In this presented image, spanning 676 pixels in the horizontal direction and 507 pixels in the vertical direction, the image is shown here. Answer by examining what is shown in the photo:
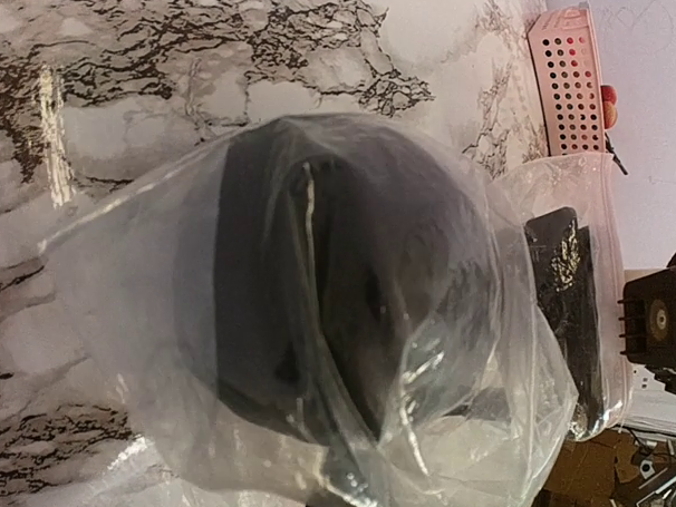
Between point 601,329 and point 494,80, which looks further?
point 494,80

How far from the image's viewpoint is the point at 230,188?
0.317ft

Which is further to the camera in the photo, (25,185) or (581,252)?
(581,252)

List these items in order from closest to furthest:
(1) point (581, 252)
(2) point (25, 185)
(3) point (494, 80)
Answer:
(2) point (25, 185), (1) point (581, 252), (3) point (494, 80)

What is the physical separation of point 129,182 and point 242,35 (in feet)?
0.193

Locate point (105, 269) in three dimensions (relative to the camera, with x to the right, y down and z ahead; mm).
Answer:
(-58, 4, 81)

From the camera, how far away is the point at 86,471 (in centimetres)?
7.5

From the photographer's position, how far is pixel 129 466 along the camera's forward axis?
8.5 cm

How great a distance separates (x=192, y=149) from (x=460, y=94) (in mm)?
189

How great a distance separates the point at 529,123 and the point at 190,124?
392 millimetres

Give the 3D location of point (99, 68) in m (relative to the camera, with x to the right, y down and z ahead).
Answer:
(-0.060, -0.046, 0.073)

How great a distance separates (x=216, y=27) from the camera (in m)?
0.096

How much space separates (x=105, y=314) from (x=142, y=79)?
0.200 feet

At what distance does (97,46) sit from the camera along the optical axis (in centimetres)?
7.2

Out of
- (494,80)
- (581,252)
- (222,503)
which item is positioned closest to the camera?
(222,503)

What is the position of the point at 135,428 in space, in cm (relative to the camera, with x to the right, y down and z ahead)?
(-5.7, 4.9, 8.7)

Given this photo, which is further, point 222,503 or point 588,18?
point 588,18

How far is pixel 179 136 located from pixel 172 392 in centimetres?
7.1

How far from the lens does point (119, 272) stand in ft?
0.276

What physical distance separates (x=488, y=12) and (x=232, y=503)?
379 millimetres

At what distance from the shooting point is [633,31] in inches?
18.23

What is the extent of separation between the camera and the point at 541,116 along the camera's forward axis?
0.426 metres

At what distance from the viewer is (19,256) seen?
0.064m
